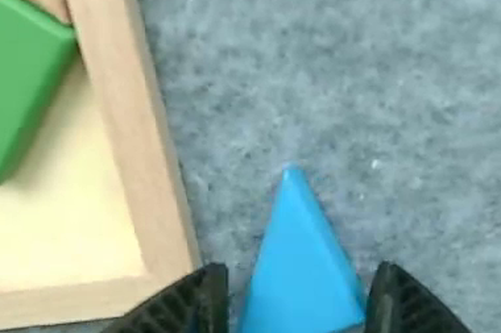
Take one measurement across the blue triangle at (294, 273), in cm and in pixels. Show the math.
Physical size ~ 2.2 cm
Endpoints: (256, 262), (362, 295)
Apparent size = sqrt((362 - 256)**2 + (295 - 262)**2) = 111 px
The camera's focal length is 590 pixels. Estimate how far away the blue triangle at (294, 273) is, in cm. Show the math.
Distance from the camera = focal length * physical size / apparent size = 590 * 2.2 / 111 = 11.7 cm
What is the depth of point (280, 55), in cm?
11.2
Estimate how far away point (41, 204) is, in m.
0.124
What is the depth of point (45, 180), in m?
0.122
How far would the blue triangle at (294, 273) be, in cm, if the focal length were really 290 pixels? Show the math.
Distance from the camera = focal length * physical size / apparent size = 290 * 2.2 / 111 = 5.7 cm
